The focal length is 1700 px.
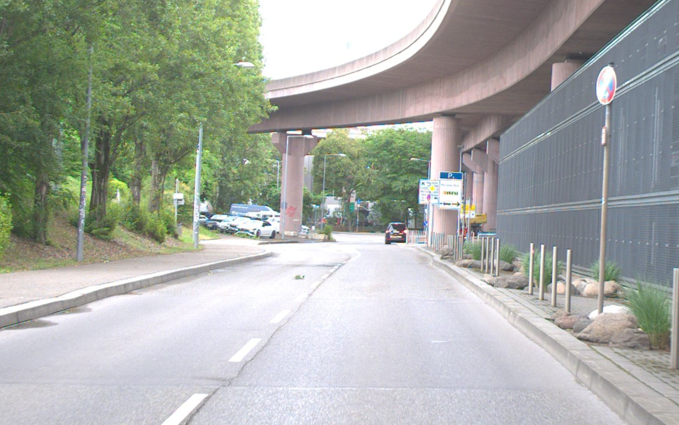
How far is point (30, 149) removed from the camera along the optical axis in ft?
145

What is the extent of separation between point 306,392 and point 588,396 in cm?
239

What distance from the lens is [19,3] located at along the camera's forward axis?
37.0 metres

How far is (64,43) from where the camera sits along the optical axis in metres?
40.2

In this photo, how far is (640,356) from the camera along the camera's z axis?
1641cm

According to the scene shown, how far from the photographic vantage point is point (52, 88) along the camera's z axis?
40.9 metres

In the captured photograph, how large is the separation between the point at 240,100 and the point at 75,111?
26449 millimetres

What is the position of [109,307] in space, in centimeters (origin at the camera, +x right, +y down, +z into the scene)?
(-349, 143, 2586)

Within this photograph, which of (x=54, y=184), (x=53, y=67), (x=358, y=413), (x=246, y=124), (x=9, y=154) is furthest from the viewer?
(x=246, y=124)

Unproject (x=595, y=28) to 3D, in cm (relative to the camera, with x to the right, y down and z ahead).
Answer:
(898, -640, 5939)

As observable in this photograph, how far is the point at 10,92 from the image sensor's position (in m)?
39.7

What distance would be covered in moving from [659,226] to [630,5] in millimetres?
18627

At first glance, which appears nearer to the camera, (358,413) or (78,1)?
(358,413)

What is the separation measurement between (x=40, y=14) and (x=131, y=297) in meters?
12.0

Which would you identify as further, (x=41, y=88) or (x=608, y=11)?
(x=608, y=11)

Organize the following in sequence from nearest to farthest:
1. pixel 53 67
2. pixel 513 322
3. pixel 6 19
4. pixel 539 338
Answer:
pixel 539 338 → pixel 513 322 → pixel 6 19 → pixel 53 67

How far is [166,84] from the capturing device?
58659 millimetres

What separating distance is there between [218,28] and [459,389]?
46153 mm

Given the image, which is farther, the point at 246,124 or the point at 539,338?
the point at 246,124

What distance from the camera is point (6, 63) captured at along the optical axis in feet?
120

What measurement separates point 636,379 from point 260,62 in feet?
203

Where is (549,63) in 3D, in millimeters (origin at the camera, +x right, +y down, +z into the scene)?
(9607, -6780, 77593)

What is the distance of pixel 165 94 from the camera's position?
192 feet
